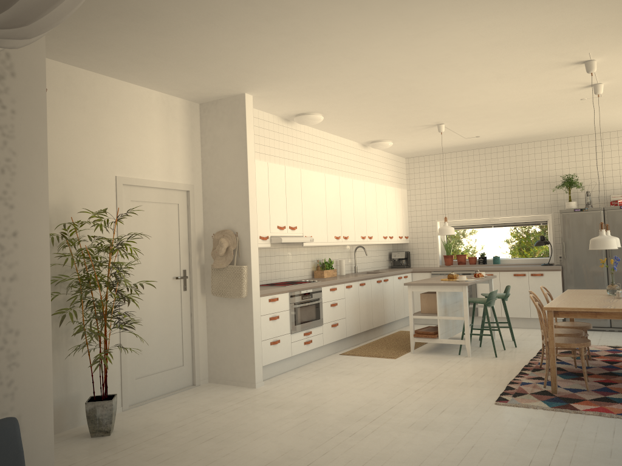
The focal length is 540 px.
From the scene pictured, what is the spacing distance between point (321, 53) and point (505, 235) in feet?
19.0

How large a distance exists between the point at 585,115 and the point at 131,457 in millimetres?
6487

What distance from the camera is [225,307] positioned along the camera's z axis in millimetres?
5431

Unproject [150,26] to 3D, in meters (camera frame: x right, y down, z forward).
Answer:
(-1.10, -1.39, 3.69)

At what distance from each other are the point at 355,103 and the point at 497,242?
14.4ft

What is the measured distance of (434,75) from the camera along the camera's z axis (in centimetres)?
502

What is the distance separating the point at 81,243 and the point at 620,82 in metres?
5.38

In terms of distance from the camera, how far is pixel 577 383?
4835mm

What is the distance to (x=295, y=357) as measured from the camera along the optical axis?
6028 millimetres

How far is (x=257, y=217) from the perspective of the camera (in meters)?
5.85

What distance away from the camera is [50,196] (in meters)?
4.16

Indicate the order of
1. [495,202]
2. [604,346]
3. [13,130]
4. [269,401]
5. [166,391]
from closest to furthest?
[13,130]
[269,401]
[166,391]
[604,346]
[495,202]

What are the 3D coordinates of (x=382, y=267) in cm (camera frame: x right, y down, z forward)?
(124, 68, 939)

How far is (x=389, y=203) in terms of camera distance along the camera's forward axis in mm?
8973

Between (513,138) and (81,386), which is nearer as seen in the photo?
(81,386)

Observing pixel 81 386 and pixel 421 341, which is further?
pixel 421 341

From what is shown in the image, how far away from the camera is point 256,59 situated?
4420 millimetres

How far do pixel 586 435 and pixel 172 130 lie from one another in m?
4.33

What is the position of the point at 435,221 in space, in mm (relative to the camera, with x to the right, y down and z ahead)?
(2178, -138, 9398)

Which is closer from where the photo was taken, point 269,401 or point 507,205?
point 269,401

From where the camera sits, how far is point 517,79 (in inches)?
207

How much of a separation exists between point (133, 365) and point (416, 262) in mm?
5943

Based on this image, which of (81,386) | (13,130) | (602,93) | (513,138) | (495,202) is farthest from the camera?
(495,202)
